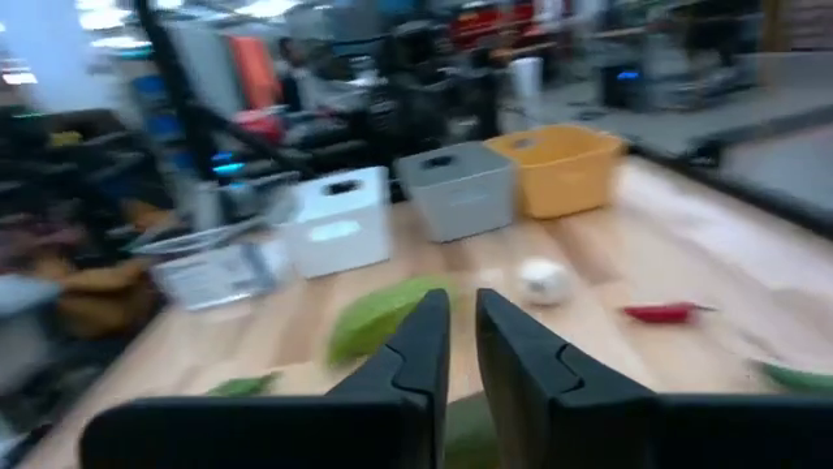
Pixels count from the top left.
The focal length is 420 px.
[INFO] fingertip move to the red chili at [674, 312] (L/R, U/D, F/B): right: 18.7 cm; down: 11.4 cm; forward: 19.1 cm
